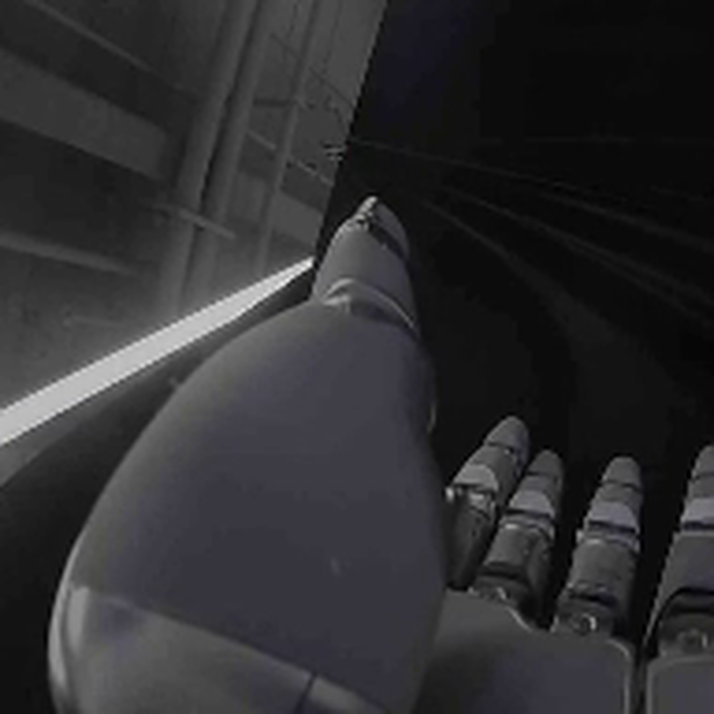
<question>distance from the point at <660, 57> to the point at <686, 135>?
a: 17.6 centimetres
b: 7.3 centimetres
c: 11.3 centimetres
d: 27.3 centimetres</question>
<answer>a</answer>
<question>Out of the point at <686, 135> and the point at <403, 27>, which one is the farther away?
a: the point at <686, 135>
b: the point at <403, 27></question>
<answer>b</answer>
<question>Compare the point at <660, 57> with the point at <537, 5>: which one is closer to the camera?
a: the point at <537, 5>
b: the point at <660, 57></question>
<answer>b</answer>
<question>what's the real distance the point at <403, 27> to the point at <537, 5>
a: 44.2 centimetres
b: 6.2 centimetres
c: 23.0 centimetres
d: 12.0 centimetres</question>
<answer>a</answer>
